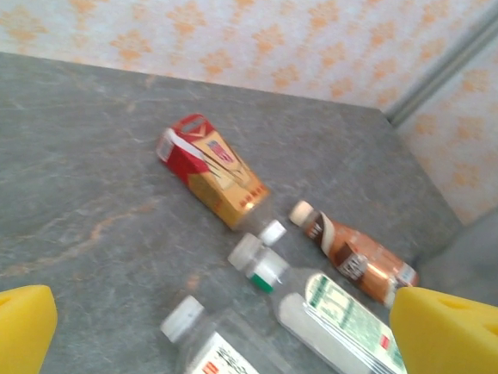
Query: Would you say the end effector should go up or down, in its camera view, to point directly at the white-labelled bottle at (313, 308)? Answer in a sentence.
Result: Move the hand down.
Query: Work out how far the white-labelled bottle at (313, 308) is from the camera's viewpoint. Use cm. Round it. Answer in a sentence.
Result: It's about 32 centimeters away.
Query: how much do we shift the wrist sideways to center the fingers on the white-labelled bottle at (313, 308)
Use cm. Round it. Tell me briefly.
Result: Maybe 9 centimeters right.
